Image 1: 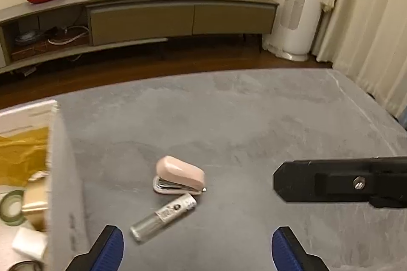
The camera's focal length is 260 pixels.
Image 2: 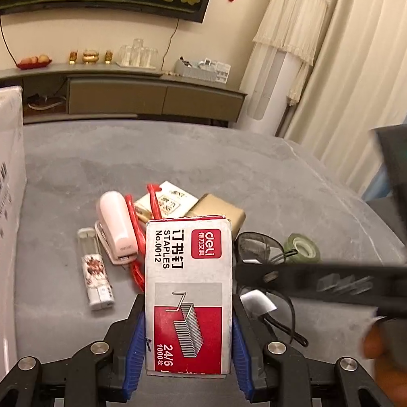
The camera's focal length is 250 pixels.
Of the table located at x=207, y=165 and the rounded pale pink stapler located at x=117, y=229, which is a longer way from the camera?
The table
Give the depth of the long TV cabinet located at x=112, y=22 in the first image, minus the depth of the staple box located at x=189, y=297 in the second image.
106.5 cm
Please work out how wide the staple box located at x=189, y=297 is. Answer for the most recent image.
3.6 cm
